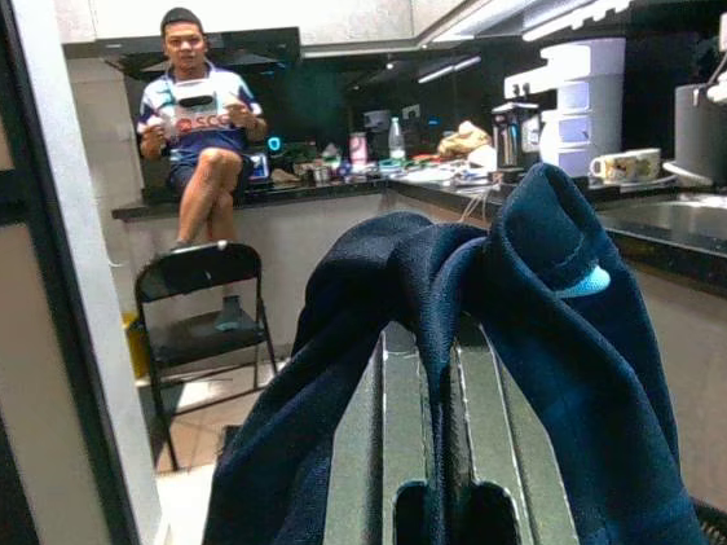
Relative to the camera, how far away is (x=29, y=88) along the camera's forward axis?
87.8 centimetres

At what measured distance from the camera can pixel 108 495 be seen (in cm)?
102.7

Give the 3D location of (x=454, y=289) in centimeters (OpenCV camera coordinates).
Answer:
(1.7, 0.3, 9.7)

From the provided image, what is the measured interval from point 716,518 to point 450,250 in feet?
2.156

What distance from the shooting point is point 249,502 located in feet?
0.367

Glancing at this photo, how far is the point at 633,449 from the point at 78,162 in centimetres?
116.1

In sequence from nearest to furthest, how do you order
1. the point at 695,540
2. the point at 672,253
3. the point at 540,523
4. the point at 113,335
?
the point at 540,523 → the point at 695,540 → the point at 672,253 → the point at 113,335

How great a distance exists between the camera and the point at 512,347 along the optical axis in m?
0.102

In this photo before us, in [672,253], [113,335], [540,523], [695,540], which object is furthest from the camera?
[113,335]

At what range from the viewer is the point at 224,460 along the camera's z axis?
121 mm

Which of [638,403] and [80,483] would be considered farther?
[80,483]

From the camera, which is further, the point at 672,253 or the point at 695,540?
the point at 672,253

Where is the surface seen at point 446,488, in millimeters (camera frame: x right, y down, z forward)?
(12, 30, 74)

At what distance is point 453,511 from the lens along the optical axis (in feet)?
0.228

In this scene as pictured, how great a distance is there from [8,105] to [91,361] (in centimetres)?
46.7

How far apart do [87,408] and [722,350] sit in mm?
1043

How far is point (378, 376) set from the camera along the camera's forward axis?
8.5 cm

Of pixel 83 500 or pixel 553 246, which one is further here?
pixel 83 500

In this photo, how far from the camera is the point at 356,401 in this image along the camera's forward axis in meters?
0.080

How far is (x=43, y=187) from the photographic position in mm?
905

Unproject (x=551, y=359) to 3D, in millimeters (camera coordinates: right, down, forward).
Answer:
(35, 16, 100)

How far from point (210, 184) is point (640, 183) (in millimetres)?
1274

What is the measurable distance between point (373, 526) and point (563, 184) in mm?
82
